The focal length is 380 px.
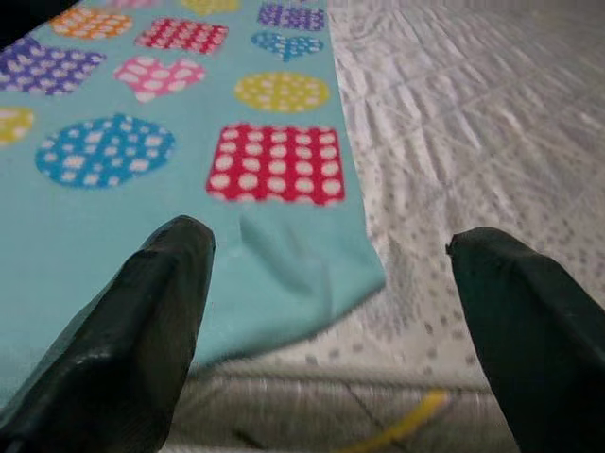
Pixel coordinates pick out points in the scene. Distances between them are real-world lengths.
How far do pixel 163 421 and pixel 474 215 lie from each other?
0.371 meters

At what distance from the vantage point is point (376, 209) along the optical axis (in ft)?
1.229

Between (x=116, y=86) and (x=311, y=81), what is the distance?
26.8cm

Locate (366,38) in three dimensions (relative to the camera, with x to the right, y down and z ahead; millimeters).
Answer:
(123, -359, 742)

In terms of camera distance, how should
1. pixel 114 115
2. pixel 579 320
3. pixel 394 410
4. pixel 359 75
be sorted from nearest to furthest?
1. pixel 579 320
2. pixel 394 410
3. pixel 114 115
4. pixel 359 75

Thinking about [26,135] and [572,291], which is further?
[26,135]

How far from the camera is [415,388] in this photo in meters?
0.247

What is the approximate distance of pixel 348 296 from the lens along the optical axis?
11.23 inches

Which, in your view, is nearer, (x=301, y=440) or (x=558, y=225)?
(x=301, y=440)

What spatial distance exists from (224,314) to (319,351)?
69 mm

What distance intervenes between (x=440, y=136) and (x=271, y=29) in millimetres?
416

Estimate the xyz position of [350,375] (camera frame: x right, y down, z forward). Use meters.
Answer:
(0.031, 0.098, 0.247)

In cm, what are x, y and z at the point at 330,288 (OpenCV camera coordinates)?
(2.1, 4.9, 28.8)

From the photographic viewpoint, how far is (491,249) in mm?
85

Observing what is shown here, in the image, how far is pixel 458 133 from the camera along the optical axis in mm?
498

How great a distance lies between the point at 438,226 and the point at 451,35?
2.030 ft

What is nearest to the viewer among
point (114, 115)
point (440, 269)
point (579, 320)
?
point (579, 320)

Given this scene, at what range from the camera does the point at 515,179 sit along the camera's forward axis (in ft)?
1.420

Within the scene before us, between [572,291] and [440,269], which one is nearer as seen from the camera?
[572,291]

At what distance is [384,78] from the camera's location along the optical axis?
1.995 feet

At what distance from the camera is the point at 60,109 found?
1.465 feet

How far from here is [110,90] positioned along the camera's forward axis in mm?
494

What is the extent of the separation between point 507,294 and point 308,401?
0.194 metres
